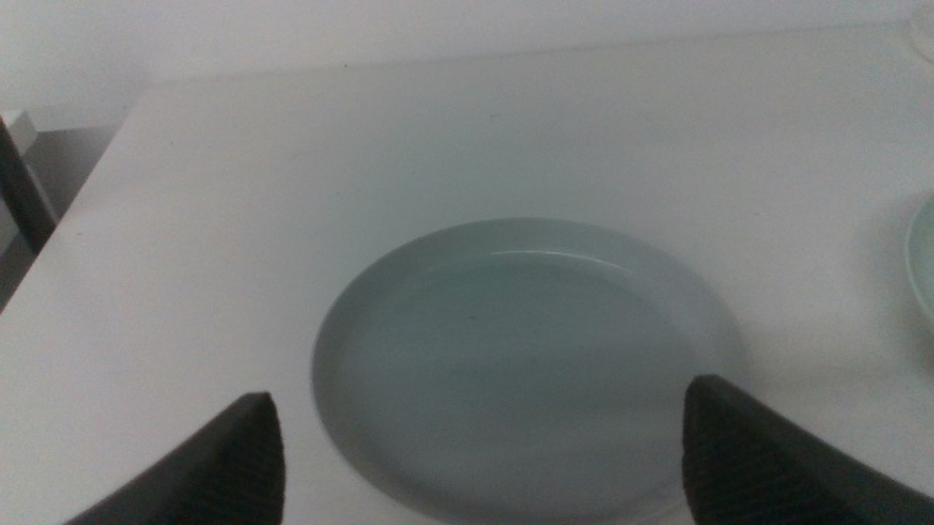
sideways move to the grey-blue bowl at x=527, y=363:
right 0.024 metres
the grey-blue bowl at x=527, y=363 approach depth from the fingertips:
0.168 metres
